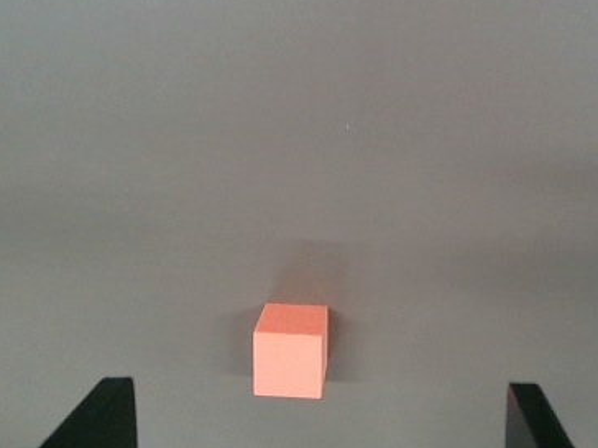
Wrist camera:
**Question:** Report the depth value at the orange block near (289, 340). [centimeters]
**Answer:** 55.9cm

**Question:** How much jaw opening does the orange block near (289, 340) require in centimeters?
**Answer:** 6.4cm

